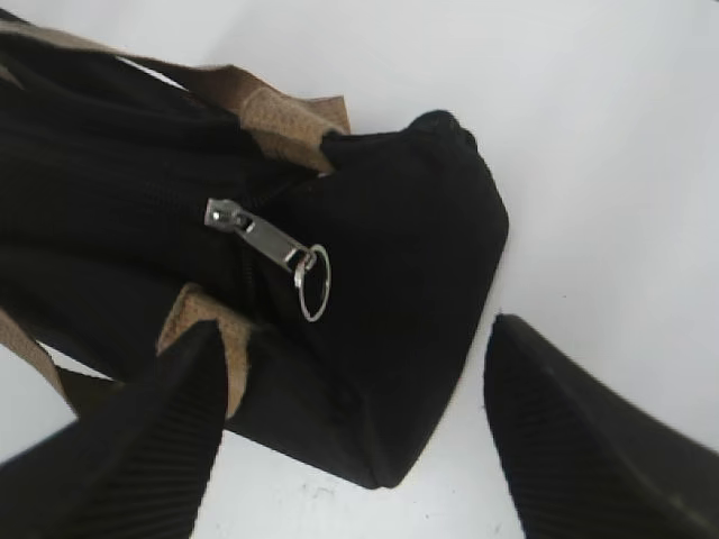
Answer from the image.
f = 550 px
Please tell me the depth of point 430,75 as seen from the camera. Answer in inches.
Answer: About 13.4 inches
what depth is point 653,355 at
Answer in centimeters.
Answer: About 28.7 centimeters
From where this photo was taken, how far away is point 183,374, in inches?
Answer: About 3.7 inches
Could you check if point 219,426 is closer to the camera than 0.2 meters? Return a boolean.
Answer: True
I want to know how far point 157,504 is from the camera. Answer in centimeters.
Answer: About 8.4 centimeters
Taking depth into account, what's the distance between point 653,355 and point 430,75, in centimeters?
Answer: About 20.2 centimeters
